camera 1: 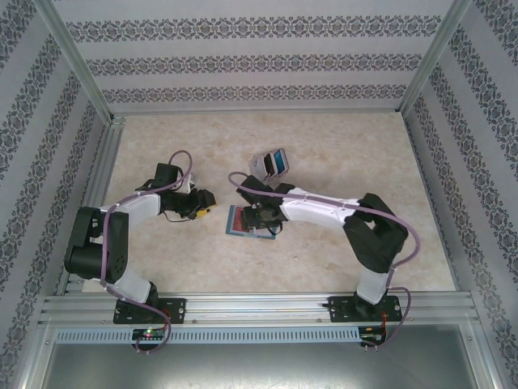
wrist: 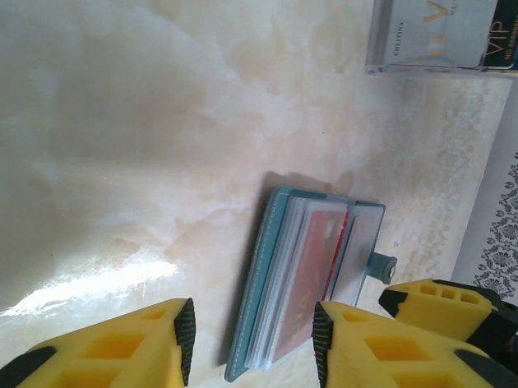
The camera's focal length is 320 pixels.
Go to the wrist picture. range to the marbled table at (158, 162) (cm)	11.3
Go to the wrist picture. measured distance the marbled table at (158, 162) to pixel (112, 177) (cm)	1.7
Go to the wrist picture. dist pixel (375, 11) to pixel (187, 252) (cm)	17.5
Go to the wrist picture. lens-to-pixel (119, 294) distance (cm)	11.4
